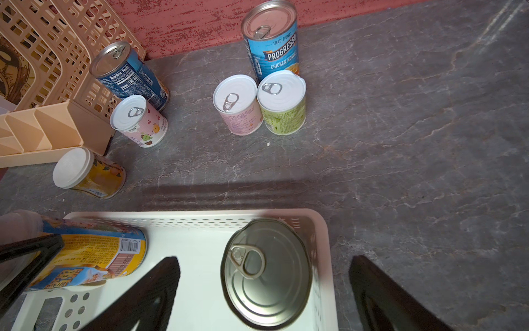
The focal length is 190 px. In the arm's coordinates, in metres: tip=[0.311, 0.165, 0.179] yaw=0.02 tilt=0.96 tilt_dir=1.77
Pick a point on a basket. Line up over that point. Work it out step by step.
Basket: at (191, 236)
Where the gripper would land: (280, 266)
Offset right in the image ≈ -0.151 m
Offset up in the image ≈ 0.037 m
Image right, in the arm's axes = (cos(yaw), sin(yaw)) = (cos(0.02), sin(0.02)) = (1.000, 0.020)
Image up, in the arm's axes = (-sin(yaw), cos(yaw)) = (-0.020, 1.000)
Move = offset right × image right + offset up × image up = -0.151 × (1.000, 0.020) + 0.037 × (-0.020, 1.000) = (-0.152, 0.034) m
Goal = tip + move = (0.311, 0.165) + (-0.152, 0.034) = (0.159, 0.199) m
Distance to move = √((-0.152)² + 0.034²) = 0.156 m
Lined up before moving (within 0.02 m)? 0.156 ≥ 0.02, so no
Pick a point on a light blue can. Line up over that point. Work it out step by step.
Light blue can: at (270, 21)
Where the gripper would land: (280, 266)
Offset right in the image ≈ -0.002 m
Offset up in the image ≈ 0.307 m
Image right, in the arm's axes = (cos(yaw), sin(yaw)) = (cos(0.02), sin(0.02)) = (1.000, 0.020)
Image up, in the arm's axes = (-sin(yaw), cos(yaw)) = (-0.020, 1.000)
Move = offset right × image right + offset up × image up = -0.002 × (1.000, 0.020) + 0.307 × (-0.020, 1.000) = (-0.008, 0.307) m
Goal = tip + move = (0.311, 0.165) + (-0.008, 0.307) = (0.303, 0.472) m
Distance to move = √((-0.008)² + 0.307²) = 0.307 m
Lined up before moving (within 0.02 m)? 0.307 ≥ 0.02, so no
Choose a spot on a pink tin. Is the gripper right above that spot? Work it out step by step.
Pink tin: at (136, 120)
Where the gripper would land: (280, 266)
Offset right in the image ≈ -0.257 m
Offset up in the image ≈ 0.214 m
Image right, in the arm's axes = (cos(yaw), sin(yaw)) = (cos(0.02), sin(0.02)) = (1.000, 0.020)
Image up, in the arm's axes = (-sin(yaw), cos(yaw)) = (-0.020, 1.000)
Move = offset right × image right + offset up × image up = -0.257 × (1.000, 0.020) + 0.214 × (-0.020, 1.000) = (-0.261, 0.209) m
Goal = tip + move = (0.311, 0.165) + (-0.261, 0.209) = (0.050, 0.374) m
Distance to move = √((-0.261)² + 0.209²) = 0.334 m
Lined up (within 0.02 m)? 0.334 ≥ 0.02, so no
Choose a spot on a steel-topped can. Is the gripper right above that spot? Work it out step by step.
Steel-topped can: at (118, 68)
Where the gripper would land: (280, 266)
Offset right in the image ≈ -0.271 m
Offset up in the image ≈ 0.282 m
Image right, in the arm's axes = (cos(yaw), sin(yaw)) = (cos(0.02), sin(0.02)) = (1.000, 0.020)
Image up, in the arm's axes = (-sin(yaw), cos(yaw)) = (-0.020, 1.000)
Move = offset right × image right + offset up × image up = -0.271 × (1.000, 0.020) + 0.282 × (-0.020, 1.000) = (-0.277, 0.277) m
Goal = tip + move = (0.311, 0.165) + (-0.277, 0.277) = (0.034, 0.442) m
Distance to move = √((-0.277)² + 0.277²) = 0.392 m
Lined up (within 0.02 m)? 0.392 ≥ 0.02, so no
